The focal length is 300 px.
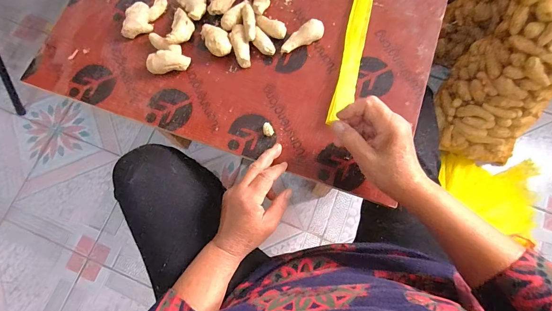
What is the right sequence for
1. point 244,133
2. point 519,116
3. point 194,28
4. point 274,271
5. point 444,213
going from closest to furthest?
1. point 444,213
2. point 274,271
3. point 244,133
4. point 194,28
5. point 519,116

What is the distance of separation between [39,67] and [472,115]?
0.951 meters

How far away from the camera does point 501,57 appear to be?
699 mm

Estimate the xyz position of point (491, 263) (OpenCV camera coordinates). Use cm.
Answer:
(21.3, 10.7, 29.7)

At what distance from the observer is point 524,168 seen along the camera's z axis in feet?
2.963

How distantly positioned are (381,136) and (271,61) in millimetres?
227

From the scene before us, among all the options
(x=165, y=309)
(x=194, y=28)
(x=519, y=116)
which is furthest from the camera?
(x=519, y=116)

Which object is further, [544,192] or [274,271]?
[544,192]

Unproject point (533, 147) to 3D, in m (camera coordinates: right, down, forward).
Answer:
(0.795, -0.024, 0.936)

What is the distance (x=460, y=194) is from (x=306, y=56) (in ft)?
2.177

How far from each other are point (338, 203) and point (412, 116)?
49.0 cm

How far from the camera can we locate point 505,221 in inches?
33.59

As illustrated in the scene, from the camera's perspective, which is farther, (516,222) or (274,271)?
(516,222)

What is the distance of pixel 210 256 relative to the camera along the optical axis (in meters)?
0.378

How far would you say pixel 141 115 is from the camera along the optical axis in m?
0.446

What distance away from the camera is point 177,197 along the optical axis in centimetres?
42.5

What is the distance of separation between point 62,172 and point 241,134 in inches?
31.16

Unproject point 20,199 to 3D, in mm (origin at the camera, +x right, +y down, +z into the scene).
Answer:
(-789, 137, 888)

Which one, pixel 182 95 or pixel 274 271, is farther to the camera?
pixel 182 95

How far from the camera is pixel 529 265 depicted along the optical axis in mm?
285

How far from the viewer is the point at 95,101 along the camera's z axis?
17.87 inches

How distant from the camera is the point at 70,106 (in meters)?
1.003

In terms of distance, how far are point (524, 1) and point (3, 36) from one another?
5.402 feet
